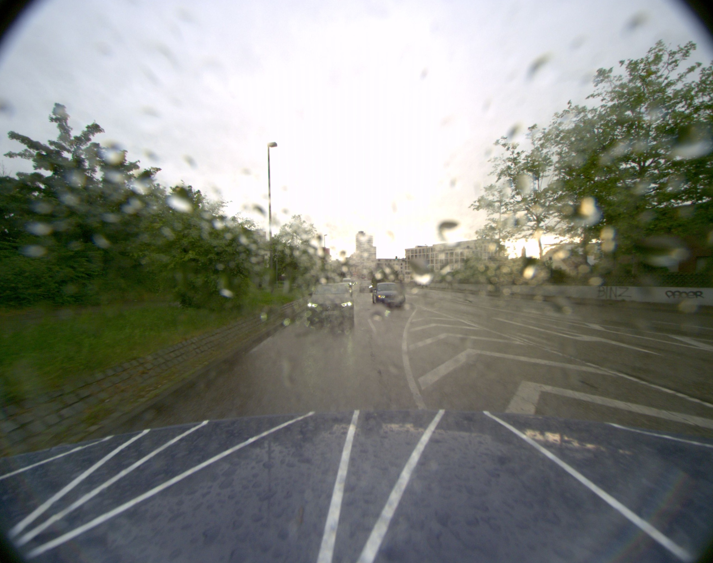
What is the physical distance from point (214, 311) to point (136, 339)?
2.80 m

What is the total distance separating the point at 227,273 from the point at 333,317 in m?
3.88

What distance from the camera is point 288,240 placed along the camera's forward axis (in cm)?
5266

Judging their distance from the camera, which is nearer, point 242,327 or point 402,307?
point 242,327

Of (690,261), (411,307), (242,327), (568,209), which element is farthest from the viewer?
(690,261)

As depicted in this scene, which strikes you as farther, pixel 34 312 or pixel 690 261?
pixel 690 261

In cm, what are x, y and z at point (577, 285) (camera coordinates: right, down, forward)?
(1606, 29, 1825)

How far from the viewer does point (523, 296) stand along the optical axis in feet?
73.1

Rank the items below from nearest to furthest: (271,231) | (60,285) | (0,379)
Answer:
(0,379) → (60,285) → (271,231)

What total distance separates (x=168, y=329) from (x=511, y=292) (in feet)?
94.0

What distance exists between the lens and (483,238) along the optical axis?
2544cm

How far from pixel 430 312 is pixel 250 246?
8.73 m

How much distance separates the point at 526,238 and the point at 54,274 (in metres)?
28.8

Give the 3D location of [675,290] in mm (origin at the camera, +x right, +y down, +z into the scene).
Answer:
(16047, 447, 12618)

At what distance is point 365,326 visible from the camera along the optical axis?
934 centimetres

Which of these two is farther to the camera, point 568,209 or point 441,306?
point 568,209

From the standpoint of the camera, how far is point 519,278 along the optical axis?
86.3 feet

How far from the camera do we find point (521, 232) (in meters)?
24.0

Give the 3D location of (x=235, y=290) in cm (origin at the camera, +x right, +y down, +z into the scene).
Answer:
(-376, 30, 783)

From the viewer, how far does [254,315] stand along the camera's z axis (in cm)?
869

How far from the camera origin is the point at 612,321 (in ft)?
30.3

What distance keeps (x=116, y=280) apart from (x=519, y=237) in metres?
31.2

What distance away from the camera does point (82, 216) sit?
10238 millimetres
